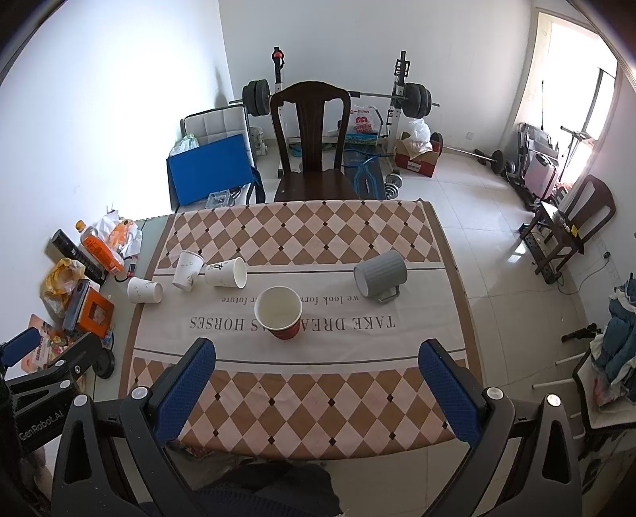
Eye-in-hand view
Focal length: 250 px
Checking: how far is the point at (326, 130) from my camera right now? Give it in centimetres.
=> Roughly 208.4 centimetres.
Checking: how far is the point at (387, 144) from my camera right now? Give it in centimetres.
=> Roughly 209.4 centimetres.
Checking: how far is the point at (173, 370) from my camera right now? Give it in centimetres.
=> Roughly 8.2 centimetres.
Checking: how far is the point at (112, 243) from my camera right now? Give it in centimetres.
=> Roughly 64.2 centimetres.
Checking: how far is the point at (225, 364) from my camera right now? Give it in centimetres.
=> Roughly 49.5 centimetres.
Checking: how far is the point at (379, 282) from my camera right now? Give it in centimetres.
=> Roughly 52.3 centimetres.
